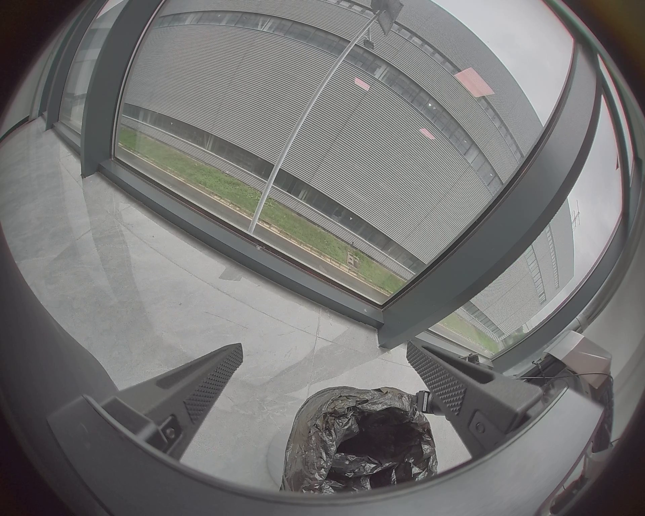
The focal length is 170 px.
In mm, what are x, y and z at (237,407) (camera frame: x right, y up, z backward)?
(-178, -310, -269)

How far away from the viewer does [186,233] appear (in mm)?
489

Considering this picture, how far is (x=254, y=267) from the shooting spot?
0.538 meters

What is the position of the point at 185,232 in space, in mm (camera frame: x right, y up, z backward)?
(-463, 88, -486)

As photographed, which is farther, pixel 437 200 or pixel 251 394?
pixel 437 200

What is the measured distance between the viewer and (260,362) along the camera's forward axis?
368 millimetres

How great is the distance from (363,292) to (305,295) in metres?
0.232

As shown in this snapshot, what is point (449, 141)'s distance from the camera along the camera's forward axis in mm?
347

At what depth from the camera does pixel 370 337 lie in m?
0.613

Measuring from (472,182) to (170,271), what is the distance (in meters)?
0.903

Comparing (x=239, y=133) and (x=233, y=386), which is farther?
(x=239, y=133)

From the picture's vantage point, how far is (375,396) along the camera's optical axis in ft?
0.613

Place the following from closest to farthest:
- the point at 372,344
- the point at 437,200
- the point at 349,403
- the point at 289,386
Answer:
the point at 349,403
the point at 289,386
the point at 437,200
the point at 372,344

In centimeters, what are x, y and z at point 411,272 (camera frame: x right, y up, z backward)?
(32.4, -5.2, -59.4)

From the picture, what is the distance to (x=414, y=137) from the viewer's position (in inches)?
14.23

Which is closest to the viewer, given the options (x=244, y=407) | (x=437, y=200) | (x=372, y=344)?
(x=244, y=407)

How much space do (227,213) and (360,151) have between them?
463mm

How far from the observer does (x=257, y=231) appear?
1.856ft

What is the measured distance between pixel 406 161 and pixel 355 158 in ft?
0.456

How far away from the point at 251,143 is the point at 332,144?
22.8 cm

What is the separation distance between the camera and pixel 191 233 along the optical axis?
1.604ft

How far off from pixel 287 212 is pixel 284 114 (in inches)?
11.01
